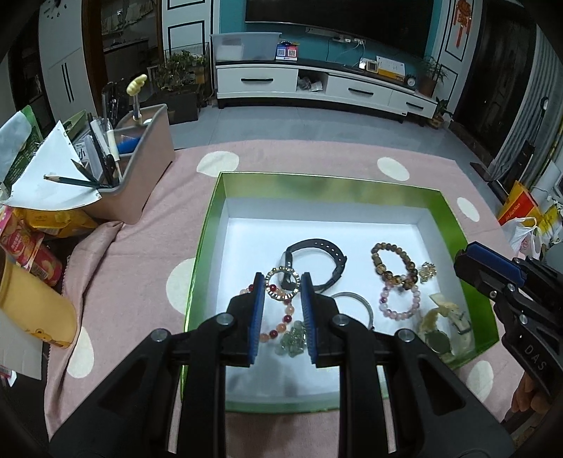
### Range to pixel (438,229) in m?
0.23 m

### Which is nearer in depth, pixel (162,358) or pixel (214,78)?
pixel (162,358)

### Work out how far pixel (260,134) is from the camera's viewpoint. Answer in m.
1.28 m

